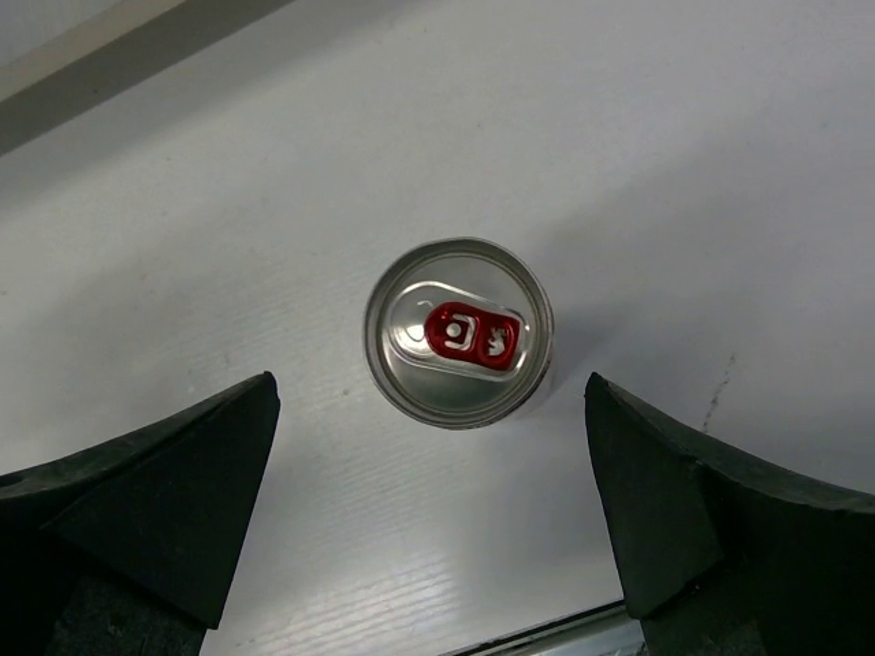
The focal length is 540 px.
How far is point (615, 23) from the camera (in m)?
0.286
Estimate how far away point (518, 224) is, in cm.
28.0
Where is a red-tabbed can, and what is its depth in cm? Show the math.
Location: (460, 313)
Endpoints: (364, 333), (553, 333)
Size in pixels = 553 − 364 = 189 px
True size ≈ 5.1 cm
Depth = focal length × true size / size in pixels = 540 × 5.1 / 189 = 14.6 cm
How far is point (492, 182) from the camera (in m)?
0.287
